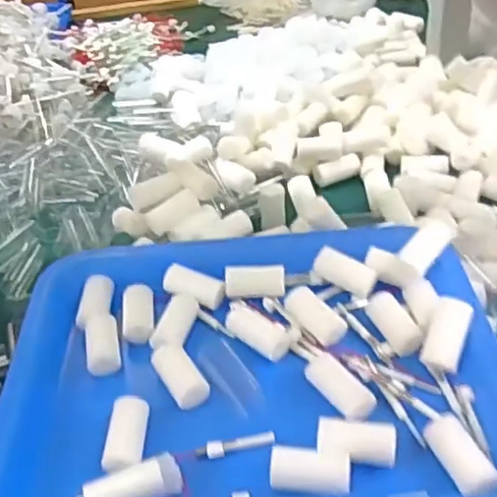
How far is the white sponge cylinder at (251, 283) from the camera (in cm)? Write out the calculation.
Opposite edges: (224, 282), (285, 281)
True size ≈ 4.1 cm
Size in pixels = √((285 − 224)² + (282 − 281)²) = 61 px
Focal length ≈ 680 px
Depth = focal length × true size ÷ size in pixels = 680 × 4.1 ÷ 61 = 45.7 cm
